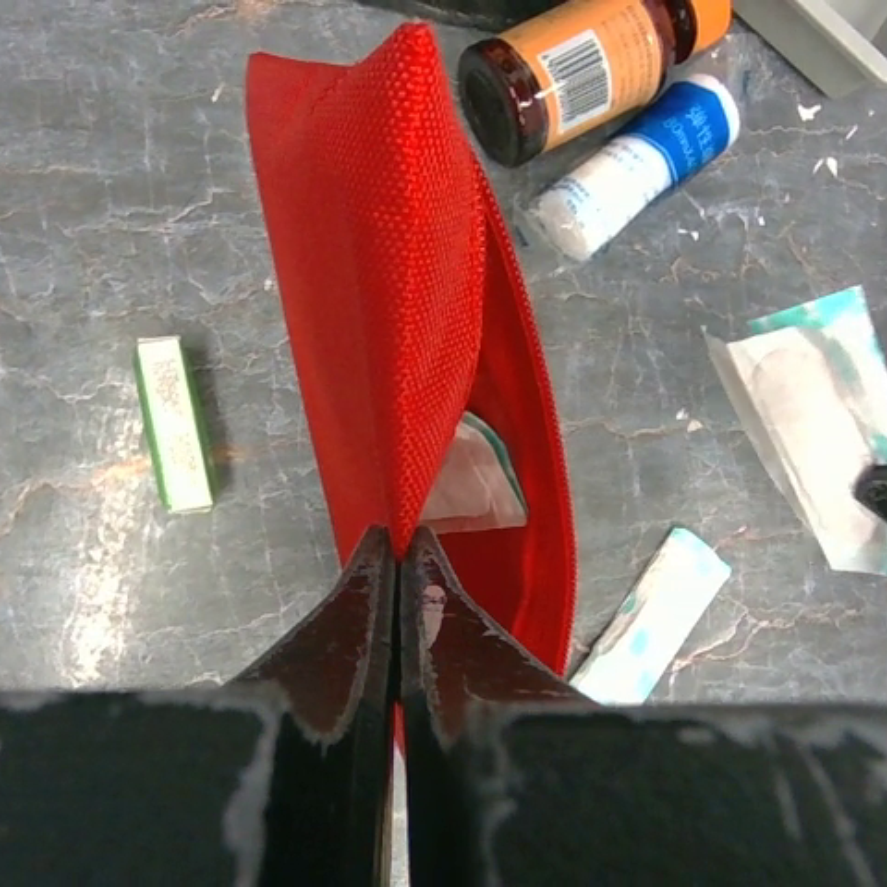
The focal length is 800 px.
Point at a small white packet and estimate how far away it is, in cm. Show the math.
Position in the image: (682, 581)
Endpoints: (623, 603), (683, 644)
Span in pixels = √((683 - 623)² + (644 - 603)²) = 73 px
Physical span ≈ 3.1 cm
Depth = focal length × physical span / span in pixels = 800 × 3.1 / 73 = 34.0 cm
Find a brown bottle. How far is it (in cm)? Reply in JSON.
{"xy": [551, 78], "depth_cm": 27.0}
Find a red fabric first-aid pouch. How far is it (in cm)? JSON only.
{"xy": [400, 278], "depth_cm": 10.8}
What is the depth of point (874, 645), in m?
0.35
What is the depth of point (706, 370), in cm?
33.2
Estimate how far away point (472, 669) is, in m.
0.08
